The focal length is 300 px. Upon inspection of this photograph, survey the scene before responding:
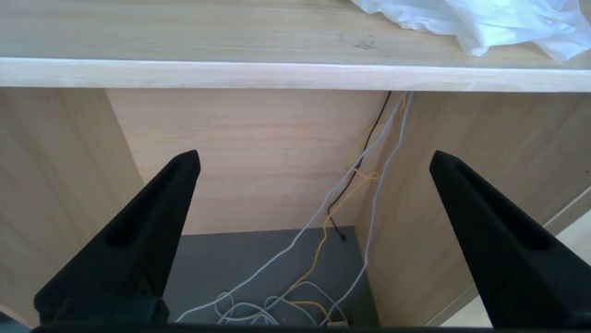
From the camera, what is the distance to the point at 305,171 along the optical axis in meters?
0.92

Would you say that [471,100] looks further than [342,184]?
No

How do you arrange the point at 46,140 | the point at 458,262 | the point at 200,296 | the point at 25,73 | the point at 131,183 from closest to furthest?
the point at 25,73
the point at 46,140
the point at 458,262
the point at 131,183
the point at 200,296

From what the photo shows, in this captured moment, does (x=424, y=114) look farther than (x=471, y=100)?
Yes

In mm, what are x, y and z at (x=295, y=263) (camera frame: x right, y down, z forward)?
(7, 308, 1056)

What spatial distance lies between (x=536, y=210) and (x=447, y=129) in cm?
22.3

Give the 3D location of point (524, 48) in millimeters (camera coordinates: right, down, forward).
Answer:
(176, -97, 226)

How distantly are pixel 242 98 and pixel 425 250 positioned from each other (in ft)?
1.83

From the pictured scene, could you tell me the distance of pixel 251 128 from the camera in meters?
0.77

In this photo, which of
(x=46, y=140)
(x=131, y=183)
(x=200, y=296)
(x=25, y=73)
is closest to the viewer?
(x=25, y=73)

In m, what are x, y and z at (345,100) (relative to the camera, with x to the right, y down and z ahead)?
(0.128, -0.184, 0.741)

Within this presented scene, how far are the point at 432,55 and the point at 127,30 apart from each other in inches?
8.15

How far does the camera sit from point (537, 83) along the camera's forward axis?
221mm

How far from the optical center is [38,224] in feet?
1.50

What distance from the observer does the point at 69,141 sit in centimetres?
53.5

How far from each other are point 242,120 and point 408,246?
0.53m

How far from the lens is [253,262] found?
1.05 m

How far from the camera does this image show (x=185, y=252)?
1.07m

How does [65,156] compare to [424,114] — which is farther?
[424,114]

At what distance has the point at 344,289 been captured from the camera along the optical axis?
101.2cm

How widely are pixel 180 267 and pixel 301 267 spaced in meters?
0.42

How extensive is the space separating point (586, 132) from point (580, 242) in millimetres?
169

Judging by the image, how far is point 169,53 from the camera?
0.596 ft
